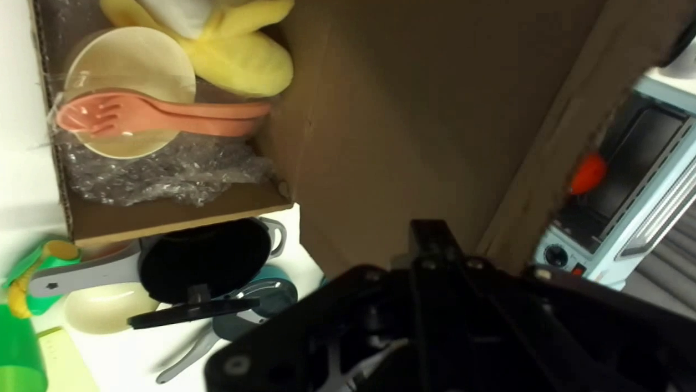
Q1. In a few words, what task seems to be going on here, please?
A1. Packing or unpacking a box

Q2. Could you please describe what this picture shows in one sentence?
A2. A close view from above shows an open cardboard box holding a bowl, utensils, bubble wrap and a soft yellow item, with cookware on a white surface beside it and a light blue oven to the right.

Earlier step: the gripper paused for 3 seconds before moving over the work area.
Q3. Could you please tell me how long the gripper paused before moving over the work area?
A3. The gripper paused for 3 seconds.

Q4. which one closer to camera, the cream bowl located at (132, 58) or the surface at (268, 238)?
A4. cream bowl located at (132, 58)

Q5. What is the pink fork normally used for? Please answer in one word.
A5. Eating

